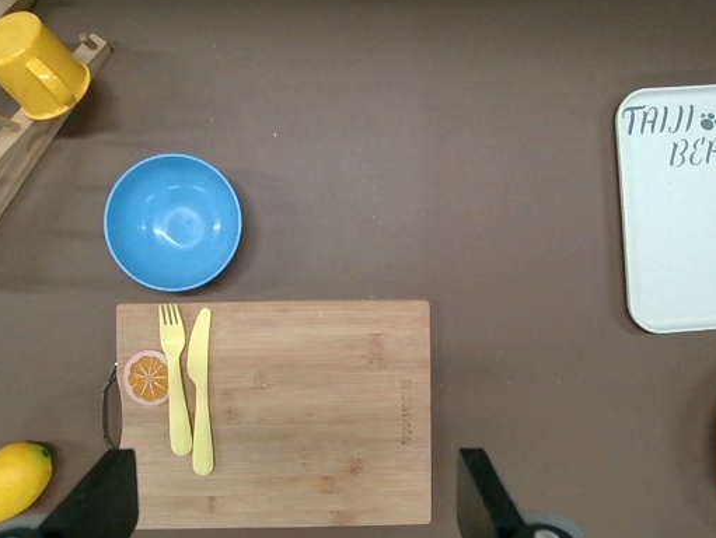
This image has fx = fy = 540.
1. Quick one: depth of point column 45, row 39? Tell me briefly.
459 millimeters, roughly.
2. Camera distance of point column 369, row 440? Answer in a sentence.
It's roughly 576 millimeters from the lens.
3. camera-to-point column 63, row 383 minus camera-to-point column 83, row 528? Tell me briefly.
Around 451 millimeters, I think.
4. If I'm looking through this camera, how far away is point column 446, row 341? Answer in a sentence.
Point column 446, row 341 sits about 594 millimeters away.
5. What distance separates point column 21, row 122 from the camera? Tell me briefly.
Roughly 506 millimeters from the viewpoint.
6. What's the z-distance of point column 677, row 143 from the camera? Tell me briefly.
607 millimeters from the camera.
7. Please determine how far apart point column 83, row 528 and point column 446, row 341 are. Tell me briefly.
Just about 502 millimeters.
